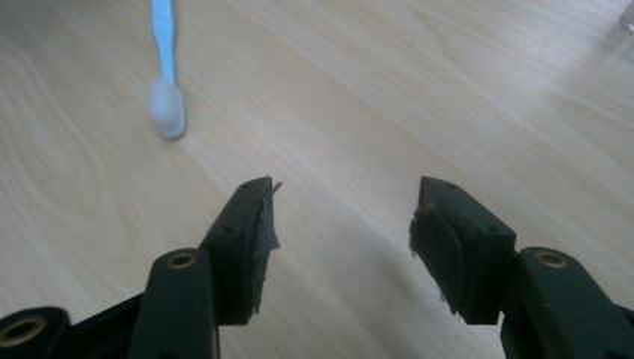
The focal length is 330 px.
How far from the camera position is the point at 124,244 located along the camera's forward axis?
5.59 inches

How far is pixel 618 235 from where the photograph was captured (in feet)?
0.433

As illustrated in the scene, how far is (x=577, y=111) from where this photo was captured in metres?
0.158

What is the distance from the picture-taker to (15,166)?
0.162 m

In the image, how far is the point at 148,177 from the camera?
15.6 centimetres

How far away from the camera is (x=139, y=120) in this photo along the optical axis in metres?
0.170

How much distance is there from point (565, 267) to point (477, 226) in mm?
17

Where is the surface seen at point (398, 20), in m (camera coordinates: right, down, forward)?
(0.048, -0.094, 0.191)

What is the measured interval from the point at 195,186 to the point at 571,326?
5.60 inches

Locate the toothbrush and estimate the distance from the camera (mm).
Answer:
[165,68], 182 mm

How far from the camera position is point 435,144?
0.155 metres

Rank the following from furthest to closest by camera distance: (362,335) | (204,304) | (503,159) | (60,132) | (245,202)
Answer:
1. (60,132)
2. (503,159)
3. (362,335)
4. (245,202)
5. (204,304)

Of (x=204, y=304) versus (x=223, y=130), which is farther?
(x=223, y=130)

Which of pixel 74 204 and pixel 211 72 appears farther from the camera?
pixel 211 72

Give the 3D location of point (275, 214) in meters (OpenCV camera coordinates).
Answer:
(-0.018, 0.016, 0.144)

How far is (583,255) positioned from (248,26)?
20.4 centimetres

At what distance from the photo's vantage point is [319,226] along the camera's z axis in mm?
141

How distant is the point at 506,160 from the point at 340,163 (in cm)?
7.6
